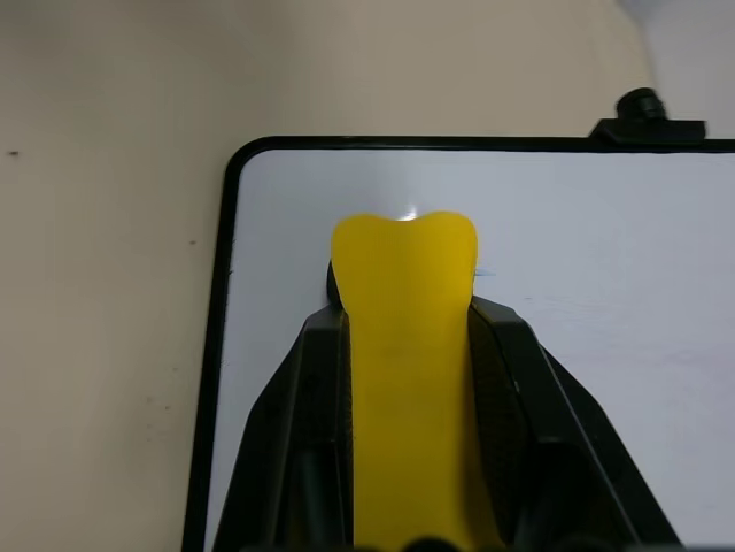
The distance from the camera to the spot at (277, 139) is 131 millimeters.
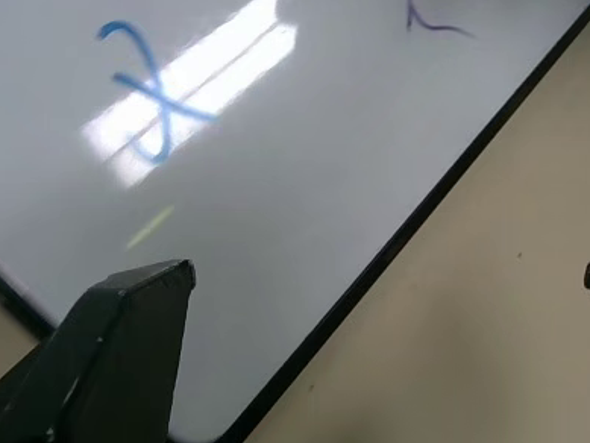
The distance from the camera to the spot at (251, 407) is 143 millimeters.
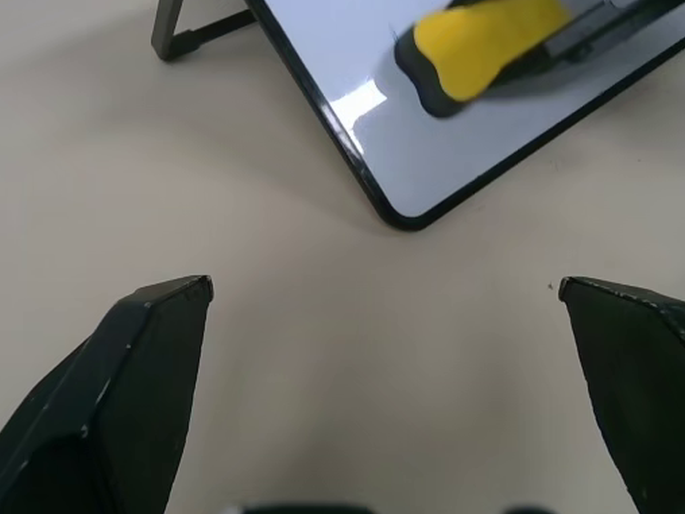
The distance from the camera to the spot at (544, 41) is 184 millimeters.
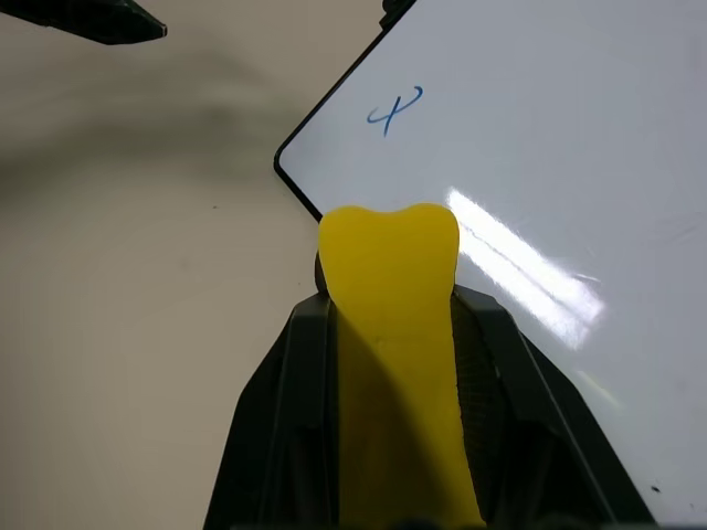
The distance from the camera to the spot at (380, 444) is 81 millimeters.
